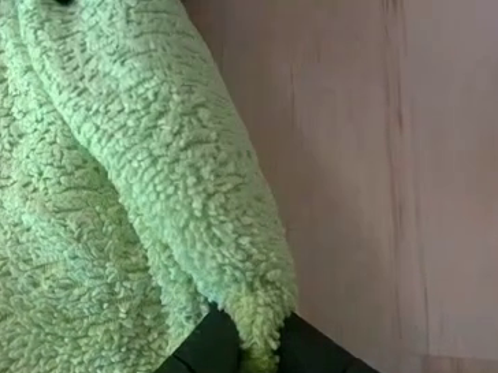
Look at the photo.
The left/right displacement of the green cloth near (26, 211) relative to the tool tip is 5.8 cm left.
Moving straight along its axis, the tool tip reaches the level of the green cloth after 1.2 cm.
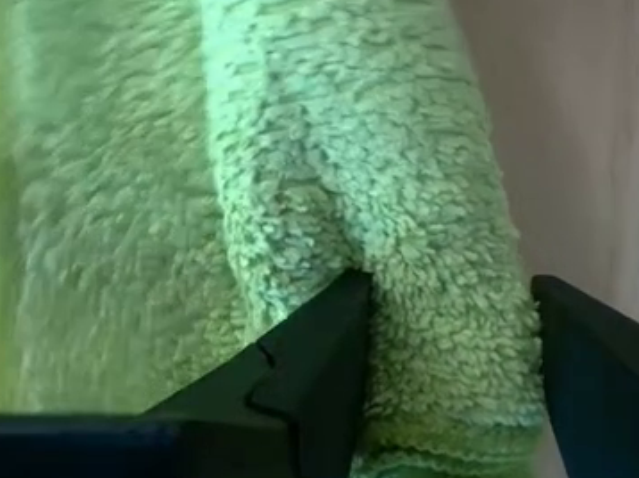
The left/right displacement of the green cloth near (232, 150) relative to the tool tip is 3.8 cm left.
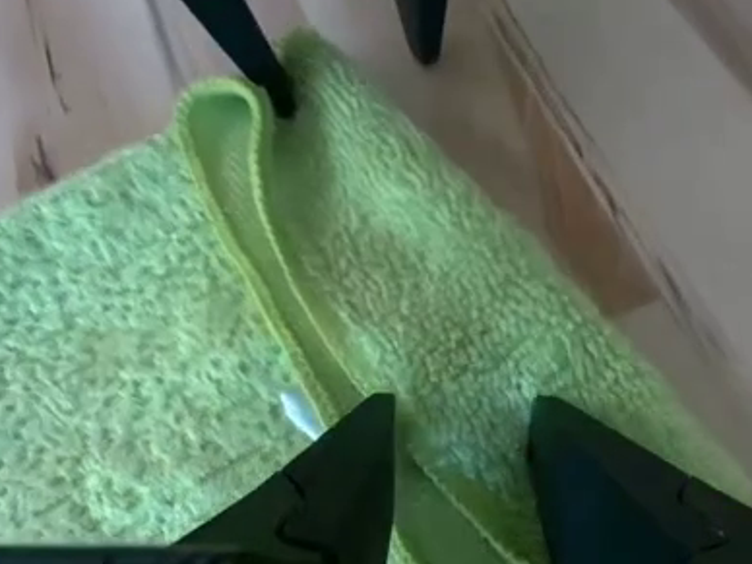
The left/right displacement of the green cloth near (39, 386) relative to the tool tip is 8.6 cm left.
